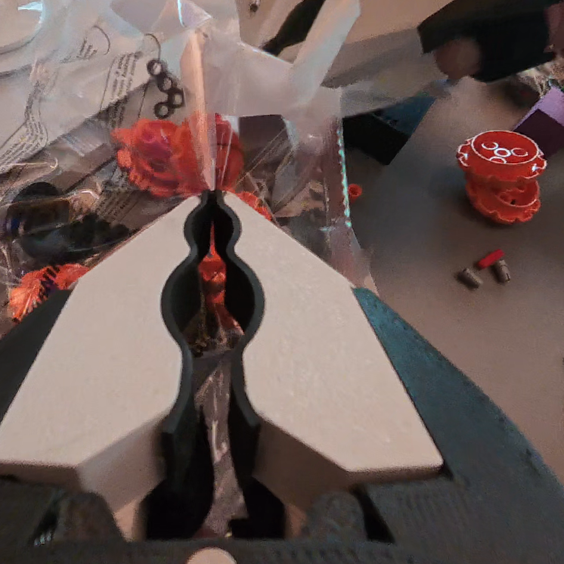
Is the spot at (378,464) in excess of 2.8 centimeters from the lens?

yes

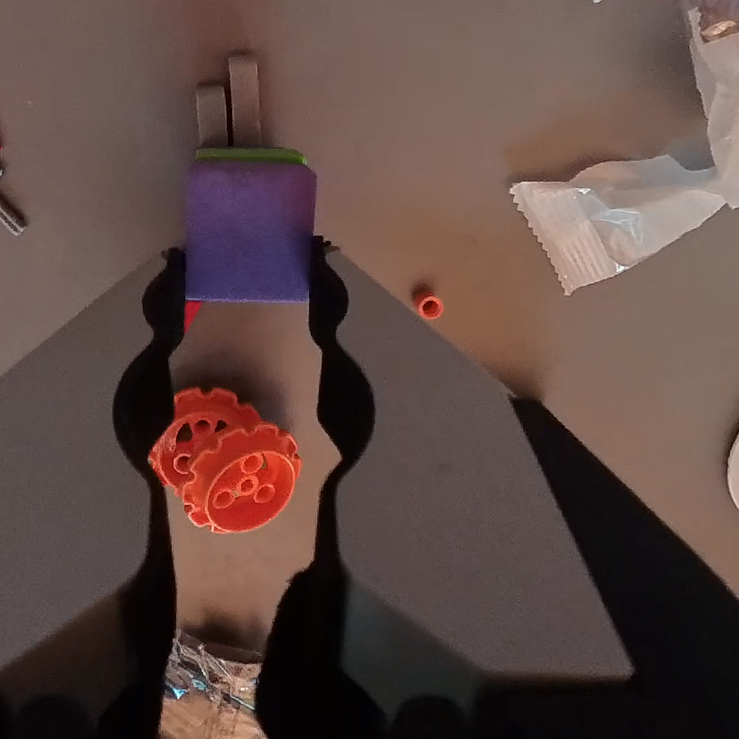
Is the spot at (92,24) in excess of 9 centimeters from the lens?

yes

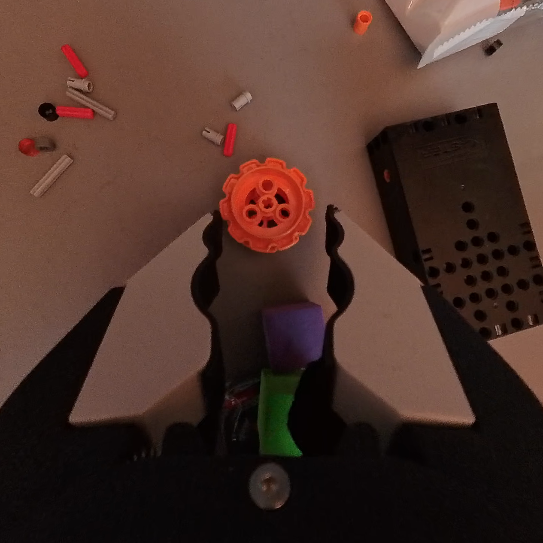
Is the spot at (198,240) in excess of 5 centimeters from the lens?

yes

